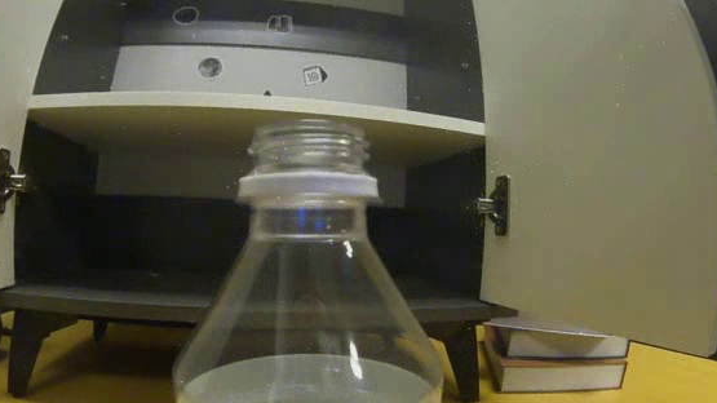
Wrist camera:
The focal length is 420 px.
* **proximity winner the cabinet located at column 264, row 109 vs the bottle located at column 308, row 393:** The bottle.
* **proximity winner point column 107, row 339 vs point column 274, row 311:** Point column 274, row 311.
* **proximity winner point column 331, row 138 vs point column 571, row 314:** Point column 331, row 138.
